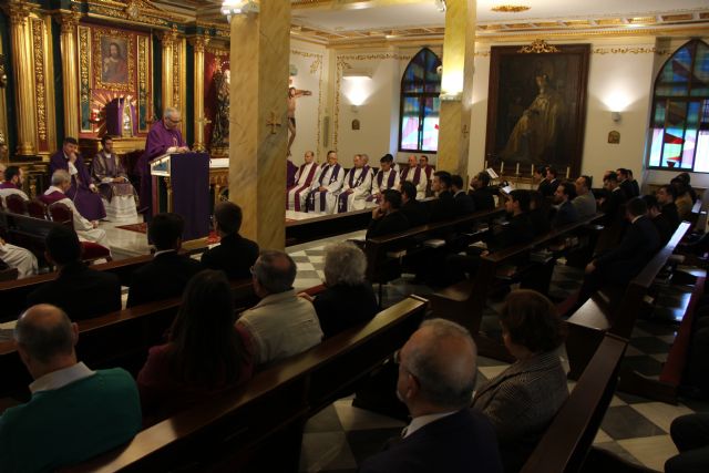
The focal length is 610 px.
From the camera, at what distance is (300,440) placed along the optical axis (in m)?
3.07

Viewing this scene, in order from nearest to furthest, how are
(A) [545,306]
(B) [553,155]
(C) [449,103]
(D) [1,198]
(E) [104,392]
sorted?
(E) [104,392]
(A) [545,306]
(D) [1,198]
(C) [449,103]
(B) [553,155]

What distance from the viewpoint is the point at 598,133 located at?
13.8 m

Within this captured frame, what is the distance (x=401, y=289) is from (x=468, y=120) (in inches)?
162

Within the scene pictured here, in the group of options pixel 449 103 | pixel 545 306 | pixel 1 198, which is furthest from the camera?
pixel 449 103

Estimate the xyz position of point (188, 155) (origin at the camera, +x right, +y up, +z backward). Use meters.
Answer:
(-2.18, 1.07, -8.05)

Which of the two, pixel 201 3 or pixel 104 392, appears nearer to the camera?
pixel 104 392

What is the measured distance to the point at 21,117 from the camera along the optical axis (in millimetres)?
10094

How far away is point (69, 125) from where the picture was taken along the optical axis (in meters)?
10.8

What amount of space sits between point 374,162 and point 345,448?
13.5m

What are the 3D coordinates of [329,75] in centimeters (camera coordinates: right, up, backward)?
(-70, 450, -1712)

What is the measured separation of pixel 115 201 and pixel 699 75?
12050 millimetres

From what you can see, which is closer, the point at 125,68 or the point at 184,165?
the point at 184,165

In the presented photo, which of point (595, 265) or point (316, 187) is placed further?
point (316, 187)

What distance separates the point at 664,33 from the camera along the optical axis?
42.1ft

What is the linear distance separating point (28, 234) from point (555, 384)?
5668 mm

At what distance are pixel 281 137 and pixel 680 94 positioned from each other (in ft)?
34.5

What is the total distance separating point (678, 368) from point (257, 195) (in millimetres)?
4112

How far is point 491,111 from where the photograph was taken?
49.2 feet

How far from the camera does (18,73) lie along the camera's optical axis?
9930mm

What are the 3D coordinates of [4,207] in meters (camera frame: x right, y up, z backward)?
(-3.91, 0.32, -6.83)

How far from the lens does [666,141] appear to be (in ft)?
44.6

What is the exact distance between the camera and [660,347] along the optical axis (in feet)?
18.3
